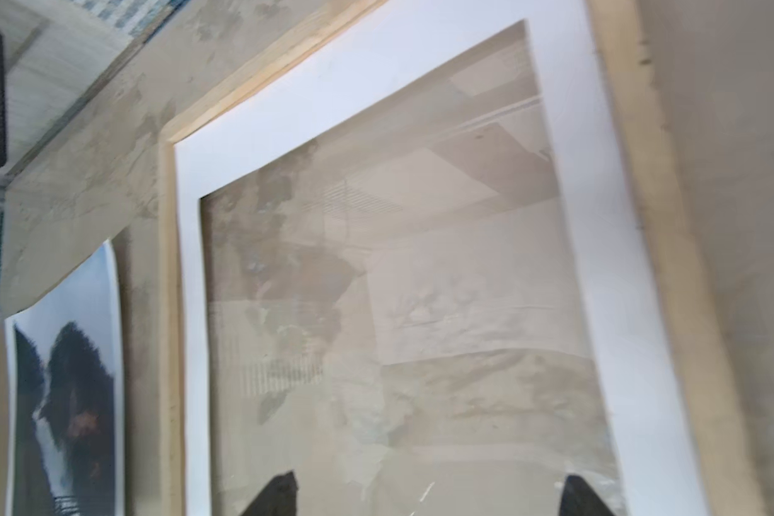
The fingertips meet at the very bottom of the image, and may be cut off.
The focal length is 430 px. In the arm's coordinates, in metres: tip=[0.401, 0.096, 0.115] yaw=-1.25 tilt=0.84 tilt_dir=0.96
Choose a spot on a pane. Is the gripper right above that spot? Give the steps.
Pane: at (405, 374)
Going straight down, the gripper lands at: (553, 431)
Offset right in the picture ≈ -0.074 m
Offset up in the picture ≈ 0.019 m
Picture right, in the arm's axes = (cos(yaw), sin(yaw)) = (cos(-1.25), sin(-1.25)) = (0.315, -0.949)
Picture up, in the arm's axes = (-sin(yaw), cos(yaw)) = (0.949, 0.315)
Move = offset right * picture right + offset up * picture up = -0.074 * (0.315, -0.949) + 0.019 * (0.949, 0.315) = (-0.005, 0.076) m
New position = tip + move = (0.401, 0.096) + (-0.005, 0.076) = (0.396, 0.172) m
Distance to move = sqrt((-0.005)^2 + 0.076^2) = 0.076 m
Lined up (within 0.02 m)? 0.076 >= 0.02, so no
